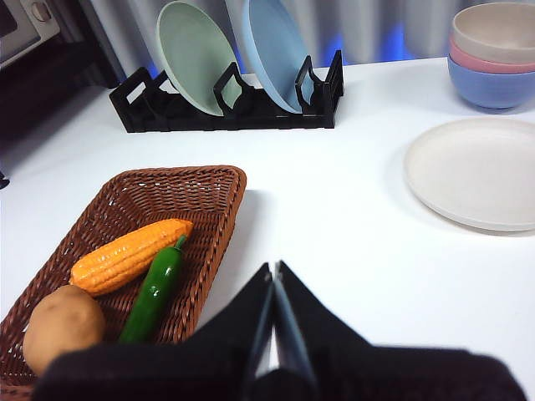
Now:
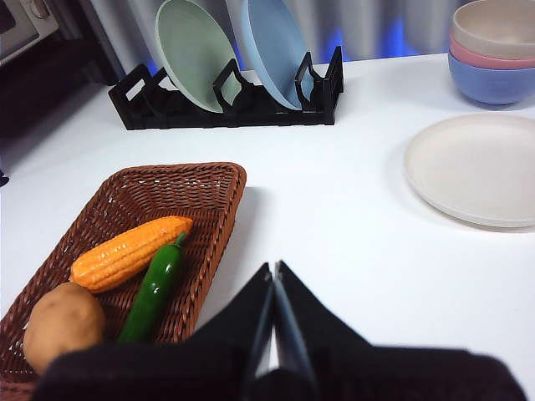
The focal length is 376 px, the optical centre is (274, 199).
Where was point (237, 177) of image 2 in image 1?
[238, 180]
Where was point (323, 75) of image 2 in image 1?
[323, 79]
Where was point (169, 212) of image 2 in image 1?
[169, 215]
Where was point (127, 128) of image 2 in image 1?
[127, 130]
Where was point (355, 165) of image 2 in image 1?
[355, 169]
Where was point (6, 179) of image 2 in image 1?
[6, 181]
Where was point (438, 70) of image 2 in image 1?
[438, 74]
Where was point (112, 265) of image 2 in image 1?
[112, 267]
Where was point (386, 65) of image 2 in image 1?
[386, 69]
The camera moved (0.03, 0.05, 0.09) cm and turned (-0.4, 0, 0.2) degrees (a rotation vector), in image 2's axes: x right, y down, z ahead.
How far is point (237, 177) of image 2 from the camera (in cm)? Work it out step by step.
Same point in image 1: (238, 180)
Lens distortion: small
Corrected for the turn = (238, 180) rotated by (0.4, 0, -0.2) degrees = (238, 177)
Disparity in x = 238 − 237 = 1 px, too small to triangulate
Depth by eye ≈ 43.8 cm
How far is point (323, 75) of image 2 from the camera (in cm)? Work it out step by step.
Same point in image 1: (323, 79)
Lens distortion: small
Corrected for the turn = (323, 79) rotated by (0.4, 0, -0.2) degrees = (323, 76)
Disparity in y = 76 − 75 = 1 px, too small to triangulate
Depth by eye ≈ 73.2 cm
